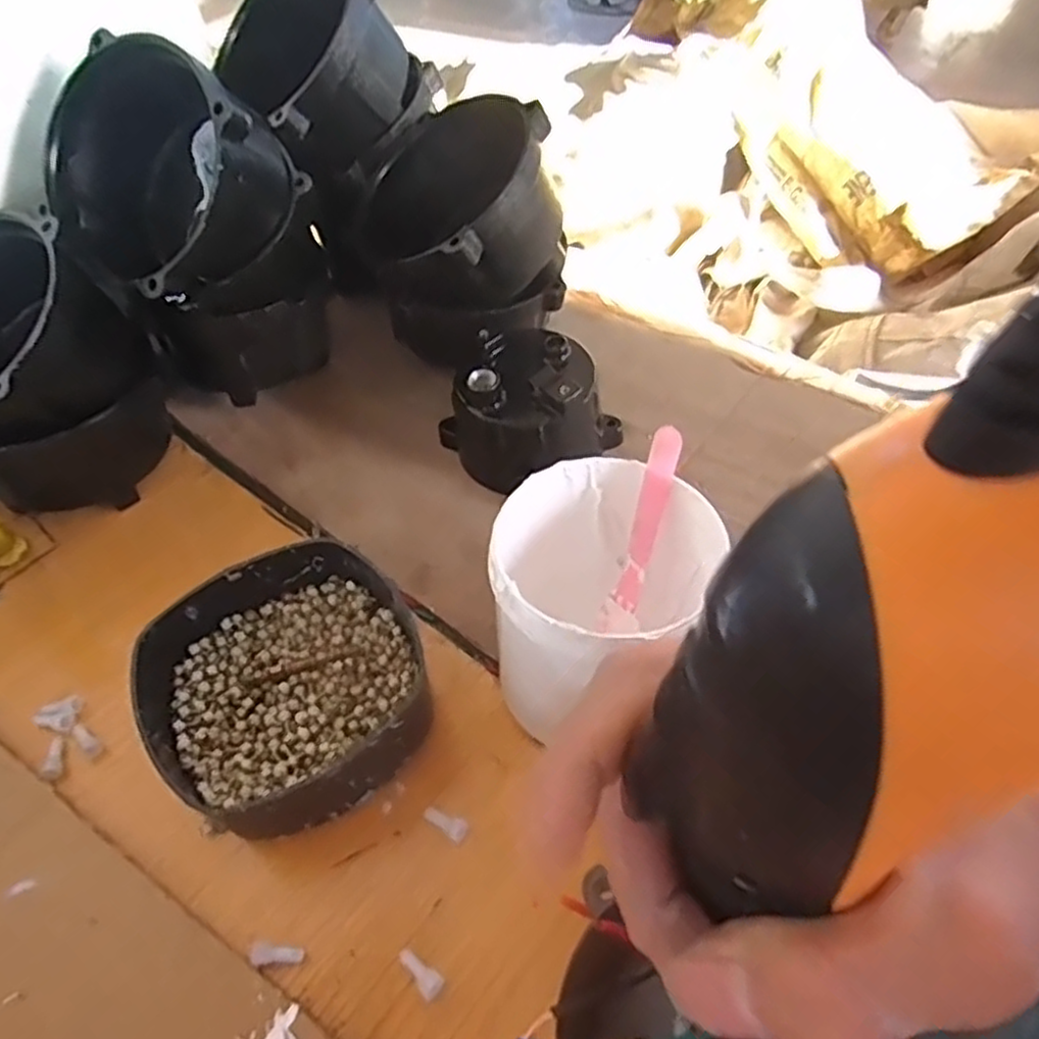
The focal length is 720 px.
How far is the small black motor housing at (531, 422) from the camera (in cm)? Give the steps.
Opposite edges: (438, 436), (595, 369)
Physical span ≈ 10.4 cm
Span in the image = sqrt((595 - 438)^2 + (436 - 369)^2) = 171 px
Distance = focal length * physical span / span in the image = 720 * 10.4 / 171 = 43.8 cm
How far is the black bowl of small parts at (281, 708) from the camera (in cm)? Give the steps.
Opposite edges: (158, 774), (407, 607)
Physical span ≈ 14.2 cm
Span in the image = sqrt((407 - 158)^2 + (774 - 607)^2) = 300 px
Distance = focal length * physical span / span in the image = 720 * 14.2 / 300 = 34.1 cm
